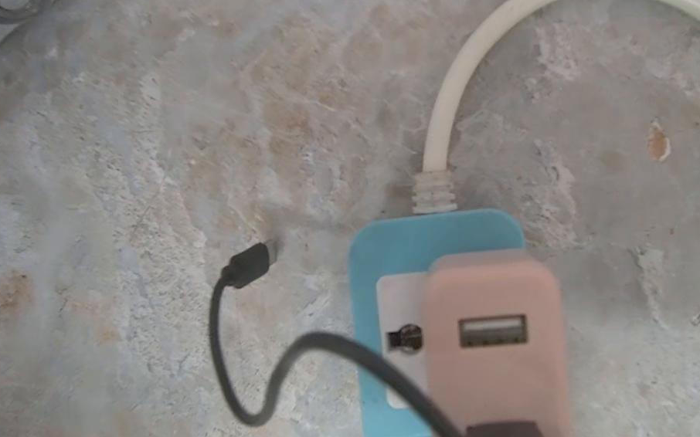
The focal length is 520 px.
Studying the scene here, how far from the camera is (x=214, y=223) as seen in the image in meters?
0.186

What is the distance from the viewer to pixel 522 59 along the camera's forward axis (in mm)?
166

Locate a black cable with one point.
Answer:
(329,340)

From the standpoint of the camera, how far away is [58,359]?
19.7 centimetres

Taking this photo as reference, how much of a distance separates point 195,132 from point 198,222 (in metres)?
0.029

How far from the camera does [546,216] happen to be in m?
0.165

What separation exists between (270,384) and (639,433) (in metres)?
0.123

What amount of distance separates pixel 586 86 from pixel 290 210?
4.19 inches

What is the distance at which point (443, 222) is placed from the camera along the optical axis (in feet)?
0.462

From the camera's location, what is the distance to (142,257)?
191 mm

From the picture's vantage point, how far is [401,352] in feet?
0.474

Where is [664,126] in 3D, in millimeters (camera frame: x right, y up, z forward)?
(104, 28, 157)

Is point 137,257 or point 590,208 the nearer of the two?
point 590,208

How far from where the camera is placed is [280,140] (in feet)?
0.597

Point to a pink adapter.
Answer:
[491, 352]

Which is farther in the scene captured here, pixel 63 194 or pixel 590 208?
pixel 63 194

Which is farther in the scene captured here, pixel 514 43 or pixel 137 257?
pixel 137 257

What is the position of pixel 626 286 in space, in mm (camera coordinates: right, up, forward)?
(92, -21, 160)

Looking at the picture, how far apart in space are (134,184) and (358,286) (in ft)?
0.300
